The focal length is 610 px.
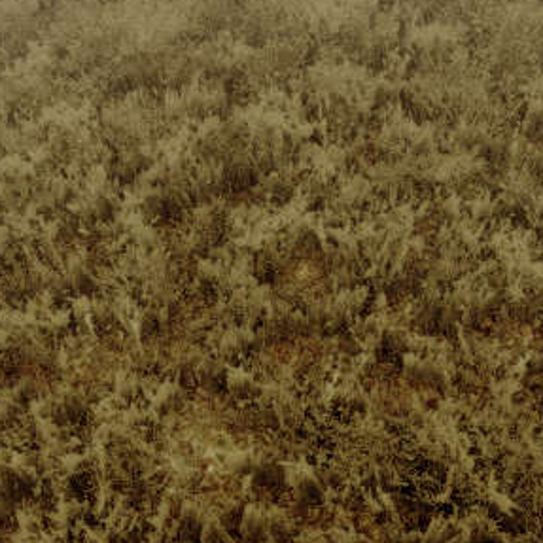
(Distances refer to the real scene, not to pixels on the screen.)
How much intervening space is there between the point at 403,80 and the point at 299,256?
2046 millimetres

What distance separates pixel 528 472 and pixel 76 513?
200 centimetres

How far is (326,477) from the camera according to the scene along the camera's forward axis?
2.90 meters

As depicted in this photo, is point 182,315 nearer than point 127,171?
Yes

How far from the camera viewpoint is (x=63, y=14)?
6.26 meters

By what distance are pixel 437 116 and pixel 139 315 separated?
3.12 metres

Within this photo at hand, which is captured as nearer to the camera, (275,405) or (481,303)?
(275,405)

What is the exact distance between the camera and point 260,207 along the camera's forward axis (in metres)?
4.00

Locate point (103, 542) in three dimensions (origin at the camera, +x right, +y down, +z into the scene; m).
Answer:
(-0.74, 1.17, 2.64)

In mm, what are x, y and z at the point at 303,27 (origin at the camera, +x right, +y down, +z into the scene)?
(283, -2313, 5654)

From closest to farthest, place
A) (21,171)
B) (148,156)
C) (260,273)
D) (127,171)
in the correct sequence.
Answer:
1. (260,273)
2. (21,171)
3. (148,156)
4. (127,171)

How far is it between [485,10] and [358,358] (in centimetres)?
394

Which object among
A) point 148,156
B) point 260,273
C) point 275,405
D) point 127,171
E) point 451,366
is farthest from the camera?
point 127,171

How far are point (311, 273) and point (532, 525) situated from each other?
183 centimetres

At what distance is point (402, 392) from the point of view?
11.1 feet

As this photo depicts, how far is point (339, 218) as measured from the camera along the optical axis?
4104mm

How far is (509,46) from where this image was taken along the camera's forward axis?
195 inches

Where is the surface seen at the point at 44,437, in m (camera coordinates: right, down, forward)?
(-1.08, 0.78, 2.81)

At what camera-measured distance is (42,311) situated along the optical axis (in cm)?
346

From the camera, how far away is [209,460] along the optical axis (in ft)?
10.5

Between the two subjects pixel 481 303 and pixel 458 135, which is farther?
pixel 458 135

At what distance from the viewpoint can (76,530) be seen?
2.71 meters

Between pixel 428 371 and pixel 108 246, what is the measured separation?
2083 millimetres
